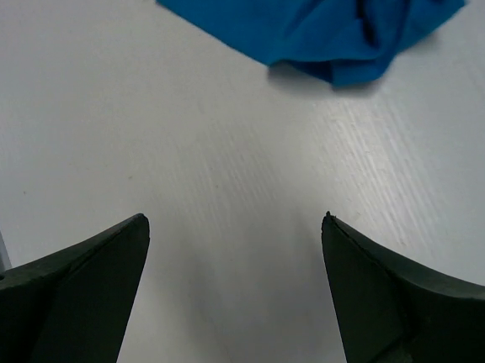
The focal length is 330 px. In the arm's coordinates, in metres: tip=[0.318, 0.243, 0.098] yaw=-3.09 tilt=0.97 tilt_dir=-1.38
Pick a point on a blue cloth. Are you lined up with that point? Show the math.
Blue cloth: pixel (341, 30)
Spot straight below the gripper: (263, 218)
Gap right in the image ≈ 0.053 m
Gap up in the image ≈ 0.117 m
Image right, in the arm's axes = (cos(yaw), sin(yaw)) = (cos(-3.09), sin(-3.09)) = (-0.999, -0.052)
Image up, in the arm's axes = (-sin(yaw), cos(yaw)) = (0.052, -0.999)
Move = gap right × image right + gap up × image up = 0.053 × (-0.999, -0.052) + 0.117 × (0.052, -0.999) = (-0.047, -0.120) m
New position = tip + move = (0.318, 0.243) + (-0.047, -0.120) = (0.271, 0.123) m
Length of the move = √((-0.047)² + (-0.120)²) = 0.129 m
Lined up (within 0.02 m)? 0.129 ≥ 0.02, so no
